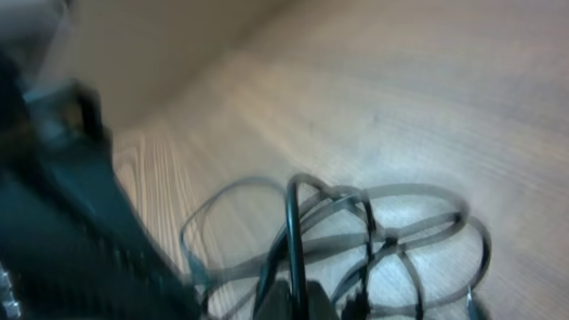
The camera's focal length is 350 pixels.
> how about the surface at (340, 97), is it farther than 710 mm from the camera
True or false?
False.
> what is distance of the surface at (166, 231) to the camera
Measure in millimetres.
431 mm.
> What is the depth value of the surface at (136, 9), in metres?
0.784 m.
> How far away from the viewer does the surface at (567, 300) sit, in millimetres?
178 mm.
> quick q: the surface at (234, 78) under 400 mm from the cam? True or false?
False.
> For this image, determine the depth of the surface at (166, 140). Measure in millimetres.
627 mm.
